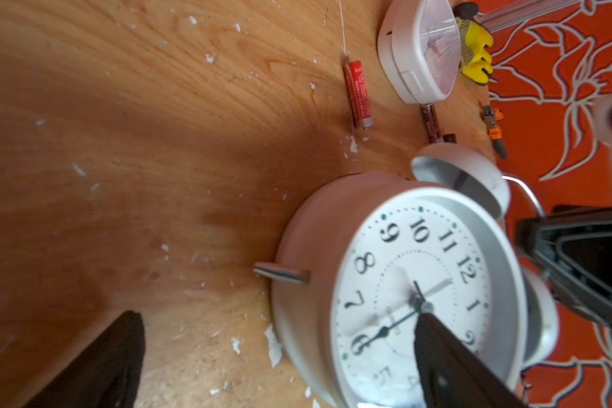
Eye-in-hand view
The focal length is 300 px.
Which direction along each gripper axis, and how far, to get the fingertips on the red battery near x=359, y=95? Round it. Answer: right by 0.06 m, up by 0.03 m, forward by 0.16 m
Does the white twin-bell alarm near x=386, y=271 lie on the left-hand or right-hand side of the gripper? Answer: right
